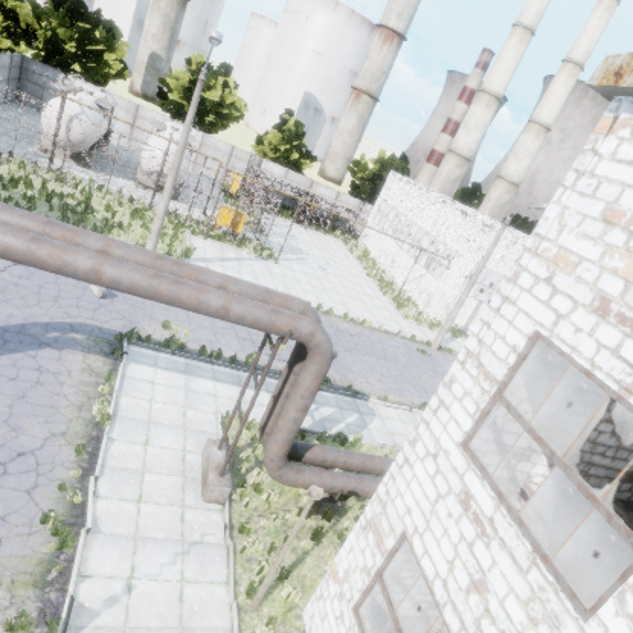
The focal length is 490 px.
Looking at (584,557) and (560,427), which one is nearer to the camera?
(584,557)

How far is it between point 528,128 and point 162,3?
62.1m

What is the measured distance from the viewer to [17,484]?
1047 cm

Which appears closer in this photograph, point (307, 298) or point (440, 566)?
point (440, 566)

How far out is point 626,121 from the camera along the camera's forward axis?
632 centimetres

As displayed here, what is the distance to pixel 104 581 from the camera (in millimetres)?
9274

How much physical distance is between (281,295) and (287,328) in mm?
1238

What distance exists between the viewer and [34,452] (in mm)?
11398

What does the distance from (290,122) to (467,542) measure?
50.6m

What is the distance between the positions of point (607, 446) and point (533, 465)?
1697 millimetres

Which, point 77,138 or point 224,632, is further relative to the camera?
point 77,138

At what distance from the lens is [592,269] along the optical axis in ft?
20.0

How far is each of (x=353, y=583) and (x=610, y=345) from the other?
6.36 m

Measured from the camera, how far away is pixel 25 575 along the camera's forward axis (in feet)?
29.0

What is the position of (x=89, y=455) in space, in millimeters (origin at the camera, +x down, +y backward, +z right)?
(3422, -11947, -5515)

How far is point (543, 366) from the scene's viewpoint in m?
8.16

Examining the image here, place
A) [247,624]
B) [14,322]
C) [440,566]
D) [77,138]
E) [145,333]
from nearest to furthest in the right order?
[440,566], [247,624], [14,322], [145,333], [77,138]

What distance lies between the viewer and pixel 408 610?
10631mm

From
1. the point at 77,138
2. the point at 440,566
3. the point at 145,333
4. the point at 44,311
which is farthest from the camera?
the point at 77,138

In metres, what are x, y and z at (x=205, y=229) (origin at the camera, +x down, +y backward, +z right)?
(-5.51, -32.33, -7.15)

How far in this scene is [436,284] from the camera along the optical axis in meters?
36.3

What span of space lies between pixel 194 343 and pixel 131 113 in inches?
1396

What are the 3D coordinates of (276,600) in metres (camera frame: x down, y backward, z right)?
(6.20, -10.32, -0.85)
